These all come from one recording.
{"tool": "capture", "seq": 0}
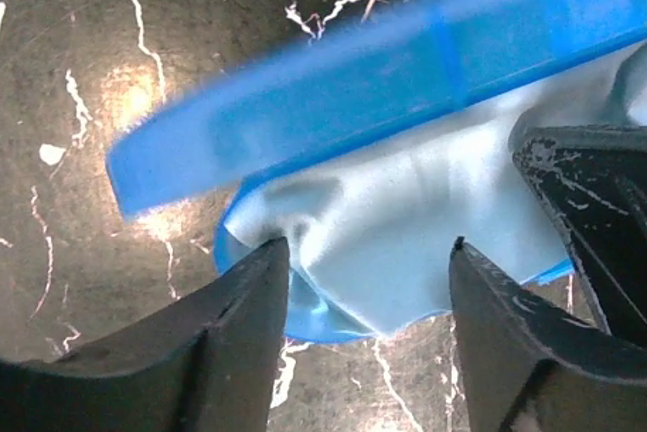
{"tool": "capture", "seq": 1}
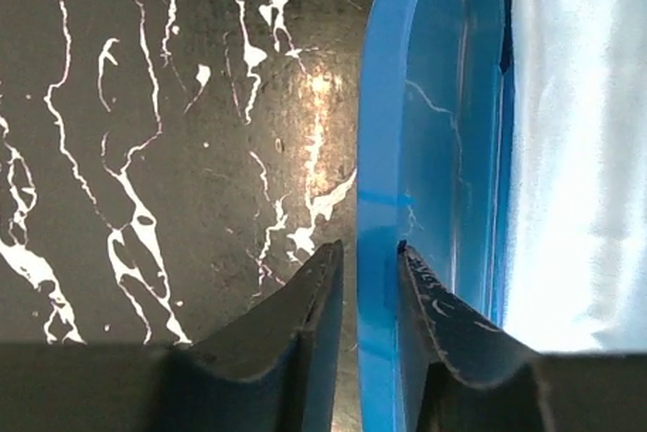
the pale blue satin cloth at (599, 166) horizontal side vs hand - right
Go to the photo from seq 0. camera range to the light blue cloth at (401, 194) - 15.7 centimeters
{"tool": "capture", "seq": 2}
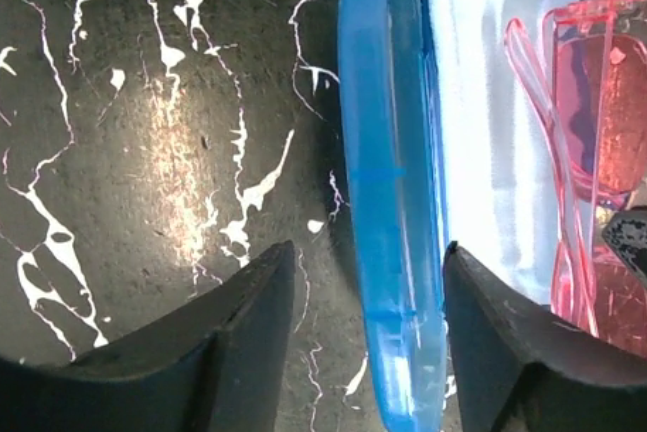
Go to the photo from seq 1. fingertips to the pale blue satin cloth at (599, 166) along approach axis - 2.4 centimeters
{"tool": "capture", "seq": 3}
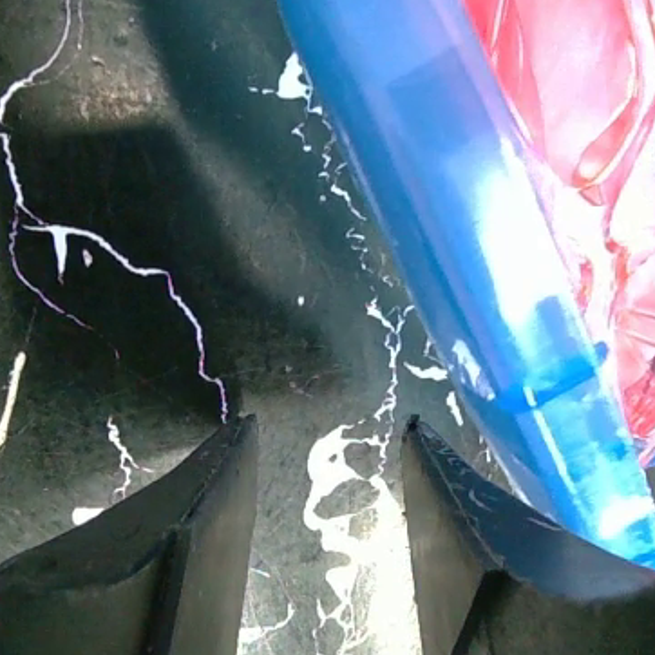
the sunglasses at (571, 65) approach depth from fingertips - 3.5 centimeters
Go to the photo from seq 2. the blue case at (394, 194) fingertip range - 1.9 centimeters
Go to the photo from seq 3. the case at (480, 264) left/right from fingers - right by 1.8 centimeters
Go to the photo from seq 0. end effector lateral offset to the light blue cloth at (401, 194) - right by 0.9 centimeters
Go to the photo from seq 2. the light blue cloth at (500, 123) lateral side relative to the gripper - right
